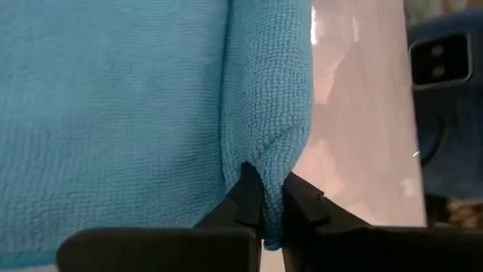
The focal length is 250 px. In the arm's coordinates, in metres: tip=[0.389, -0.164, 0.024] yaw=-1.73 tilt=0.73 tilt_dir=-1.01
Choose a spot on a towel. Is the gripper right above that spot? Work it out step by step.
Towel: at (156, 87)
Spot straight below the gripper: (235, 178)
Error right in the picture ≈ -0.042 m
Error up in the picture ≈ 0.044 m
Picture right, in the arm's axes = (cos(yaw), sin(yaw)) = (cos(-1.73), sin(-1.73)) = (-0.159, -0.987)
Picture up, in the arm's axes = (-sin(yaw), cos(yaw)) = (0.987, -0.159)
Move = error right * picture right + error up * picture up = -0.042 * (-0.159, -0.987) + 0.044 * (0.987, -0.159) = (0.050, 0.034) m
New position = tip + move = (0.389, -0.164) + (0.050, 0.034) = (0.439, -0.130) m
Length of the move = sqrt(0.050^2 + 0.034^2) = 0.060 m
Lined up (within 0.02 m)? 0.060 >= 0.02, so no
